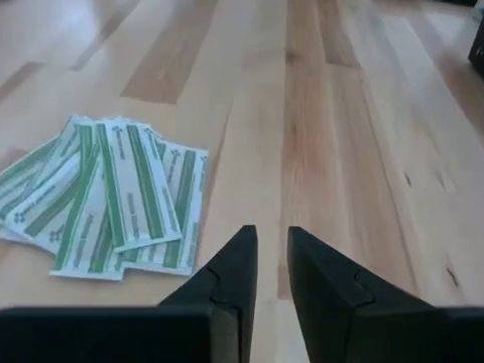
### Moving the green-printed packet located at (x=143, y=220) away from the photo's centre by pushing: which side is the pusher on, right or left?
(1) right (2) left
1

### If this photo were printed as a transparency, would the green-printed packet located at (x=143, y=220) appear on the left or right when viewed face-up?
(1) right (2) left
2

